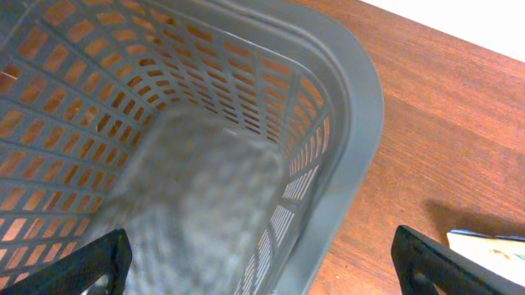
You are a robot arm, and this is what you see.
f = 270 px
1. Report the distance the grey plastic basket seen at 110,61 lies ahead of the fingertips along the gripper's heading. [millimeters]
Approx. 242 mm.
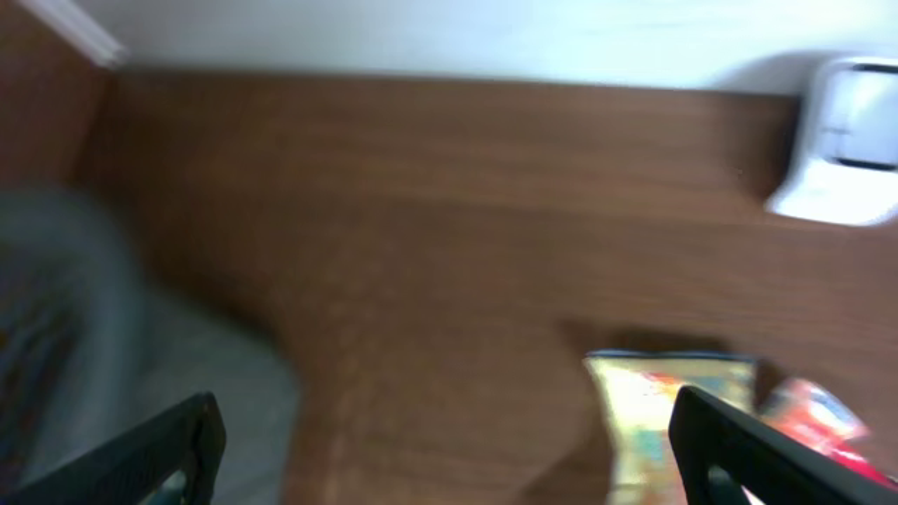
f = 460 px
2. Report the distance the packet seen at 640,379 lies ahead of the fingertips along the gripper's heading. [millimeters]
Approx. 239 mm.
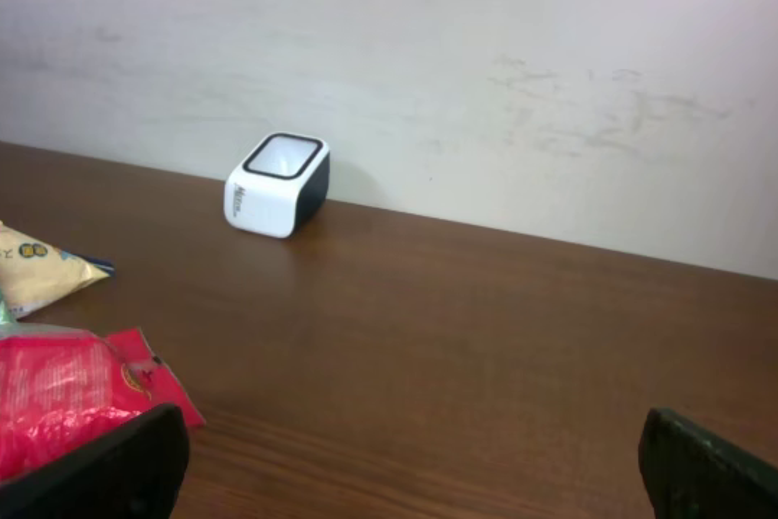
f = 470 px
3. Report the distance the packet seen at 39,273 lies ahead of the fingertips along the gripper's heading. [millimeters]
Approx. 256 mm.
